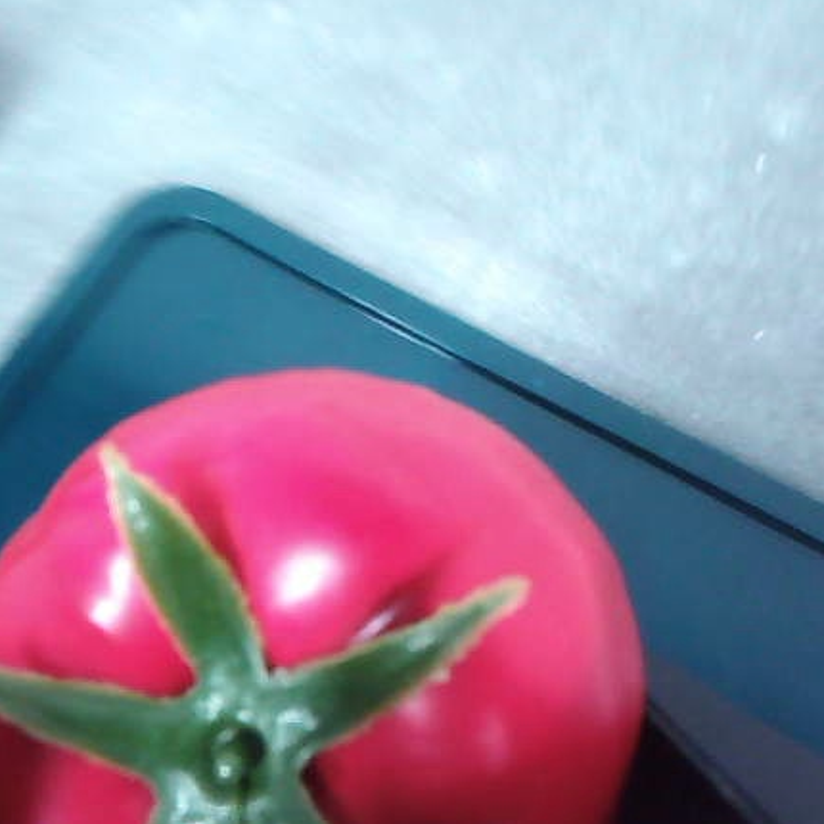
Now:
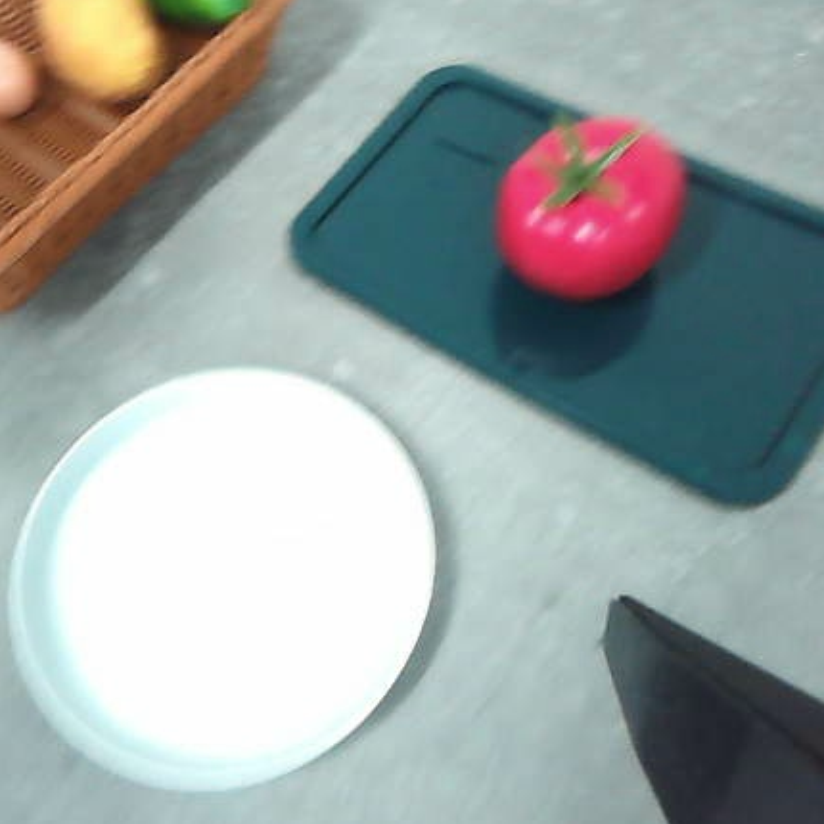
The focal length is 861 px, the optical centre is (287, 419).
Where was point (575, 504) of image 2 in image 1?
out of view
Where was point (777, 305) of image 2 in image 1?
[763, 721]
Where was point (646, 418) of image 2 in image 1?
out of view
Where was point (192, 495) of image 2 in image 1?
out of view
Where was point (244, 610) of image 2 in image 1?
out of view
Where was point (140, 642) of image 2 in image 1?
out of view
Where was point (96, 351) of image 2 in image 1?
out of view
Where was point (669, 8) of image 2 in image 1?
[540, 67]
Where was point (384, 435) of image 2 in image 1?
out of view
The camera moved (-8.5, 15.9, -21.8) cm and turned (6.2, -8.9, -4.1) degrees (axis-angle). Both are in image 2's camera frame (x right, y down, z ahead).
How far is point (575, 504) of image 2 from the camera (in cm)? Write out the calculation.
Same point in image 1: out of view, so can't triangulate
Depth by eye ~ 38.0 cm
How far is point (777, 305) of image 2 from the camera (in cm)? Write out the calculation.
Same point in image 1: (763, 721)
Lens distortion: small
Corrected for the turn = (763, 721) rotated by (-6.2, 8.9, 4.1) degrees = (956, 916)
Disparity in y = 916 - 305 = 611 px
Pixels from centre = 916 - 419 = 497 px
Depth = (focal length * move down - pixels from centre * move ahead) / disparity = (861 * 15.9 - 497 * (-21.8)) / 611 = (13689.9 - (-10834.6)) / 611 = 24524.5 / 611 = 40.1 cm
